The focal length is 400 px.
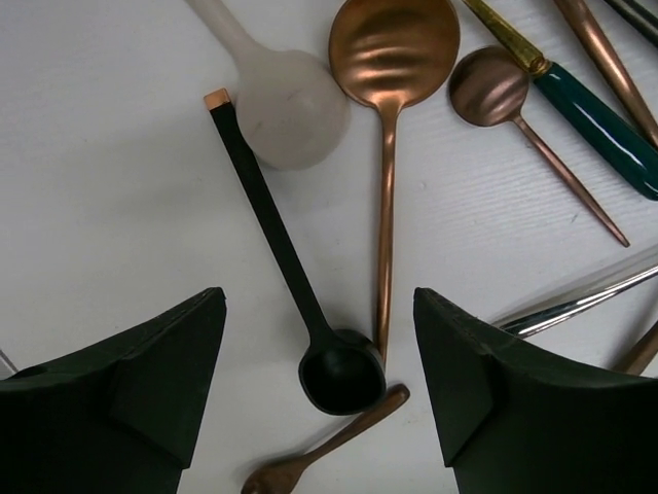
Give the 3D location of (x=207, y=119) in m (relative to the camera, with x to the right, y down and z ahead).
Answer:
(-0.056, -0.060, 0.181)

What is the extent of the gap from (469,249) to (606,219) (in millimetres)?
64

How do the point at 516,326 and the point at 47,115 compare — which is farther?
the point at 516,326

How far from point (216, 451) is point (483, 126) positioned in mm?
279

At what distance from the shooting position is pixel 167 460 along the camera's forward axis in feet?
0.33

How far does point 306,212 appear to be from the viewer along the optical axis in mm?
199

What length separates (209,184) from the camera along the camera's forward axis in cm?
19.6

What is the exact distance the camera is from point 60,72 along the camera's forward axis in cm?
17.5

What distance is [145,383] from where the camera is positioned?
0.09 metres

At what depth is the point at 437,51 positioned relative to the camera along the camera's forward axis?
5.76 inches

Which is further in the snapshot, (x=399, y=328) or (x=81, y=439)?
(x=399, y=328)

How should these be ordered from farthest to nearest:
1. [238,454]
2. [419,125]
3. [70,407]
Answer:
[238,454]
[419,125]
[70,407]

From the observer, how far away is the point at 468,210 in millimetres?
193

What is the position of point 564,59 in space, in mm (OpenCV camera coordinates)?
(92, -77, 158)

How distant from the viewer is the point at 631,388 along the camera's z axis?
0.04m

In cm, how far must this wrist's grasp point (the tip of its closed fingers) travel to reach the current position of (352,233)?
6.2

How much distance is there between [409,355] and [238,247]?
118 millimetres

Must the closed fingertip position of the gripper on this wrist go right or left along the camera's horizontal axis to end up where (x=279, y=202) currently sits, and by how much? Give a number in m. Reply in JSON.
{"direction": "left", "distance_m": 0.020}

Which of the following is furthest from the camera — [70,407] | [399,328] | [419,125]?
[399,328]

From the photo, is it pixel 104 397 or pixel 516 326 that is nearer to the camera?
pixel 104 397

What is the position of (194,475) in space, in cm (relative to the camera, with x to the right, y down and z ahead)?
(-10.7, 17.4, 31.1)

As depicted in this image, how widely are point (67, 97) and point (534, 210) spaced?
222 mm

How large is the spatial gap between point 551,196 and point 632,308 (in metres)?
0.09

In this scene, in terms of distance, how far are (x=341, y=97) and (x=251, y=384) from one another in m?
0.18

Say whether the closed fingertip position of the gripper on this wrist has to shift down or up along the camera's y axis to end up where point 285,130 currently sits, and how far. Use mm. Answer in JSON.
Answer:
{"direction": "up", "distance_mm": 65}

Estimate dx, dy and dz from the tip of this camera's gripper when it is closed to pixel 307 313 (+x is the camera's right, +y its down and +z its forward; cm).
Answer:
(-0.6, 1.5, 5.7)

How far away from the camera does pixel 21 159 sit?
0.20 meters
